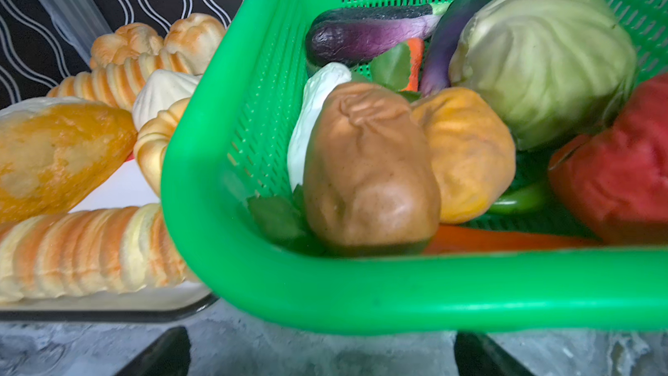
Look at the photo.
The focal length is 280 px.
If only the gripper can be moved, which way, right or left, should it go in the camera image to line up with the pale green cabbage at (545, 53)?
Right
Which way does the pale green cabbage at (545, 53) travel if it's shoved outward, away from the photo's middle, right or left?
Right
